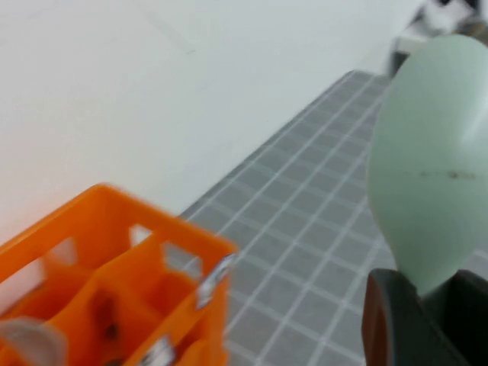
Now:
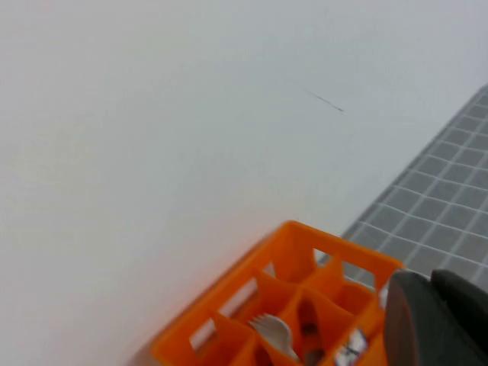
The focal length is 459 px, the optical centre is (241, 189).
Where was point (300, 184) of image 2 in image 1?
[125, 140]
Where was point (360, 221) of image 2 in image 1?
[205, 198]
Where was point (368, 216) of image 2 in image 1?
[215, 193]
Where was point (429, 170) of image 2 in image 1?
[285, 149]
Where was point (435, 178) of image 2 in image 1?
[290, 158]
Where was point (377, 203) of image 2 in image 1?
[226, 179]
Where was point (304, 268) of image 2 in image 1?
[117, 249]
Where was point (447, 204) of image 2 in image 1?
[299, 187]
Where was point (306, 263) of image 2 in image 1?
[119, 243]
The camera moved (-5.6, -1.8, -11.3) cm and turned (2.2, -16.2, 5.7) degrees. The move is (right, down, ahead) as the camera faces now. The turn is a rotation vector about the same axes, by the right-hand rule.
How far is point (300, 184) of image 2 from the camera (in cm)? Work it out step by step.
Match in image 1: (125, 140)
Lens distortion: small
With the camera's turn undone = (125, 140) rotated by (-2.2, 16.2, -5.7) degrees = (254, 164)
Disparity in x = 254 - 300 = -46 px
Pixels from centre = 254 - 241 = 13 px
Depth = (focal length * move right - pixels from centre * move ahead) / disparity = (459 * (-5.6) - 13 * (-11.3)) / (-46) = (-2570.4 - (-146.9)) / (-46) = -2423.5 / (-46) = 52.7 cm
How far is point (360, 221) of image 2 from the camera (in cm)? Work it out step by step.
Match in image 1: (205, 198)
Lens distortion: small
With the camera's turn undone = (205, 198) rotated by (-2.2, 16.2, -5.7) degrees = (338, 213)
Disparity in x = 338 - 360 = -22 px
Pixels from centre = 338 - 241 = 97 px
Depth = (focal length * move right - pixels from centre * move ahead) / disparity = (459 * (-5.6) - 97 * (-11.3)) / (-22) = (-2570.4 - (-1096.1)) / (-22) = -1474.3 / (-22) = 67.0 cm
